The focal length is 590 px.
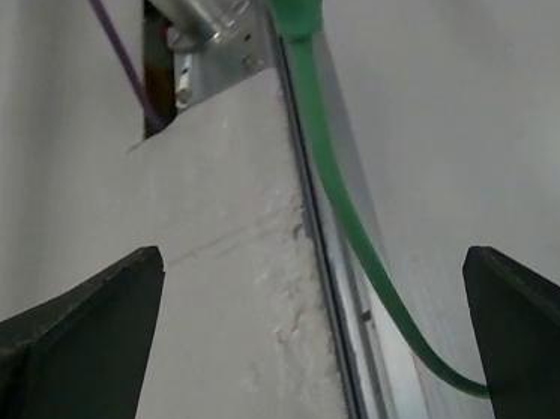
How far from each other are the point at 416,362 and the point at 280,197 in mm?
133

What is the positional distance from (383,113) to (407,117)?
1.7 centimetres

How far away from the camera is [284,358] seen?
319 mm

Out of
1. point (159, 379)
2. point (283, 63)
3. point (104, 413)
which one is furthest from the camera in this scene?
point (283, 63)

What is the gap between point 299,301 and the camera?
0.330 m

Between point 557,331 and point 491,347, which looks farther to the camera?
point 491,347

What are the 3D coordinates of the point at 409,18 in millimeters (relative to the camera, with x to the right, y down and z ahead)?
(88, -130, 389)

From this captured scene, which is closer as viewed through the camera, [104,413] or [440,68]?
[104,413]

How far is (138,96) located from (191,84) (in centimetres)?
4.7

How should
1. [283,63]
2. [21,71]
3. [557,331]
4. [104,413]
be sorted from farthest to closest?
[21,71], [283,63], [104,413], [557,331]

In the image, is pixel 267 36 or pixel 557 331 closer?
pixel 557 331

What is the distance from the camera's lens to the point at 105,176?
18.60 inches

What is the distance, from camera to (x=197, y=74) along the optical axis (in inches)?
18.16

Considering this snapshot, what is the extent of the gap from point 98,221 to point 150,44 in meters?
0.173

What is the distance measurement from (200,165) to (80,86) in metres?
0.203

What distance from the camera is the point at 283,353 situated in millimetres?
320

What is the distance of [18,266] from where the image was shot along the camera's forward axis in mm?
478

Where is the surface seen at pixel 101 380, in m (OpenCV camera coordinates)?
(-0.033, 0.031, 0.113)

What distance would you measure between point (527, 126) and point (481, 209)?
0.054 m

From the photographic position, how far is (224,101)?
1.427ft

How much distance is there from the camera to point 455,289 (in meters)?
0.294

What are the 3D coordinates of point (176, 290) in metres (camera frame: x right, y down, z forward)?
(-0.064, 0.050, 0.379)

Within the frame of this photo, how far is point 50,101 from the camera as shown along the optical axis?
0.567 meters
